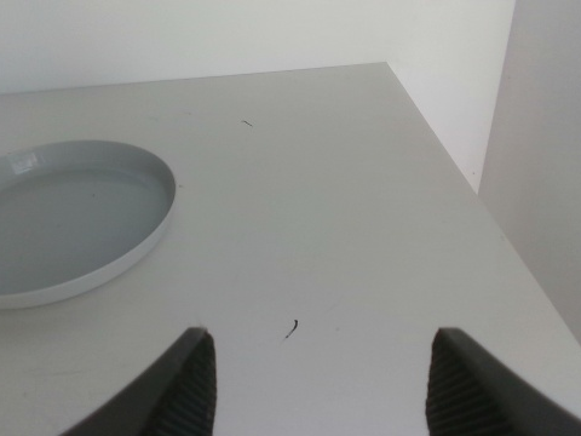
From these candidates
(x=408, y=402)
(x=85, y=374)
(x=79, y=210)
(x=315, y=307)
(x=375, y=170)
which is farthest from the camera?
(x=375, y=170)

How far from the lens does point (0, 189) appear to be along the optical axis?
448 millimetres

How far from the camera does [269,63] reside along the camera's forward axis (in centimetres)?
61.9

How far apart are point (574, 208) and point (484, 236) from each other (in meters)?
0.233

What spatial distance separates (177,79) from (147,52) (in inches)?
1.68

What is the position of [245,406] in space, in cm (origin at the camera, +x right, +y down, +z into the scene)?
(-2.4, 9.8, 28.6)

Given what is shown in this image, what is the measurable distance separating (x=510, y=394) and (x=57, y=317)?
0.311 metres

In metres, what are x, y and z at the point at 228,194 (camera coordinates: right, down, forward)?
(-0.050, -0.019, 0.437)

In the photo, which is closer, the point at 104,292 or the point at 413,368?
the point at 413,368

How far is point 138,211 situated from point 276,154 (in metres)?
0.133

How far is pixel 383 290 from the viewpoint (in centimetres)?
34.7

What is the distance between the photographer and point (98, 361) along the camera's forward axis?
0.312 metres

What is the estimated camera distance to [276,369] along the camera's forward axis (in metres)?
0.303

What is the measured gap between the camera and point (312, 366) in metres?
0.303

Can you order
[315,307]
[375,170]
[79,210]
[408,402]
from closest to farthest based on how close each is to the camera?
[408,402] < [315,307] < [79,210] < [375,170]

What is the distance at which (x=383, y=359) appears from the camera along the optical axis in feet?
1.002

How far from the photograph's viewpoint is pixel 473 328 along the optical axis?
320mm

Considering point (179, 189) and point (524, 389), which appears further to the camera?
point (179, 189)

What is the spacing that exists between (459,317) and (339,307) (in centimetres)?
7.1

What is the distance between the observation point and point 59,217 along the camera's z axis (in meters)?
0.418

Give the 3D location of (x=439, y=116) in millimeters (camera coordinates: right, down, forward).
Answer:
(187, -127, 686)

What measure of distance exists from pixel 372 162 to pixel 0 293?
0.296 meters

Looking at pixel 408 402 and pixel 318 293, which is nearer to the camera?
pixel 408 402
